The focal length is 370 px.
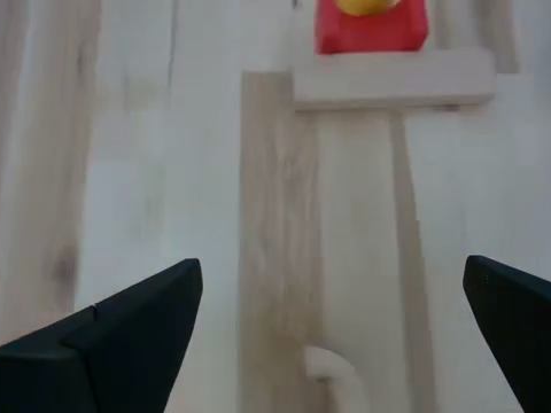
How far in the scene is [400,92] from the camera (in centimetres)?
21.4

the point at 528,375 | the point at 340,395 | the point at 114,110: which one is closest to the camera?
the point at 528,375

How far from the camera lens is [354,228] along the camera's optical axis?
21.1cm

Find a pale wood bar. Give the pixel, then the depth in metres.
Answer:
[393,83], 0.217 metres

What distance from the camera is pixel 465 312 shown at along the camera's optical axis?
0.660ft

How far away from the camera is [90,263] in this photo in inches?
8.22

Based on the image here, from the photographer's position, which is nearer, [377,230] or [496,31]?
[377,230]

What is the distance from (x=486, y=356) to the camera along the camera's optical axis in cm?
19.7

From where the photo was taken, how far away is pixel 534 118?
223mm

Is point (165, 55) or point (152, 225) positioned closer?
point (152, 225)

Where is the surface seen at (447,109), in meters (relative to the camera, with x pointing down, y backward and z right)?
(-0.060, -0.224, 0.106)

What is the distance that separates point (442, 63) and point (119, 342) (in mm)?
227

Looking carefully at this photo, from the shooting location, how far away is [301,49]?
23.3 cm

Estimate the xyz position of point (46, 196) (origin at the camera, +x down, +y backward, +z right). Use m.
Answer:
(-0.005, -0.216, -0.129)

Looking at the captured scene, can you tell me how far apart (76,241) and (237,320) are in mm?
99

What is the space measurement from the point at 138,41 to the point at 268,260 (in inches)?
6.17

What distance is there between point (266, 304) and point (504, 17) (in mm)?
240

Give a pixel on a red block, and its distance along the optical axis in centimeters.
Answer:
(370, 26), 21.5 centimeters

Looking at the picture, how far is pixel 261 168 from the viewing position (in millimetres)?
218
